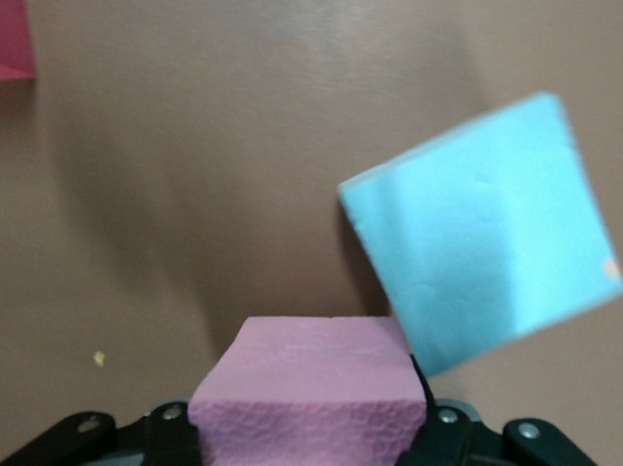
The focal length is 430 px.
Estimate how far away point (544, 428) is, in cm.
10.5
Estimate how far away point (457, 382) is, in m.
0.185
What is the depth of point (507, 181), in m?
0.115
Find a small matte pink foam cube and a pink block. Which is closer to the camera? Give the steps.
Small matte pink foam cube: at (312, 404), depth ≈ 10.4 cm
Pink block: at (8, 36), depth ≈ 15.0 cm
Comparison: 10.4 < 15.0
Answer: small matte pink foam cube
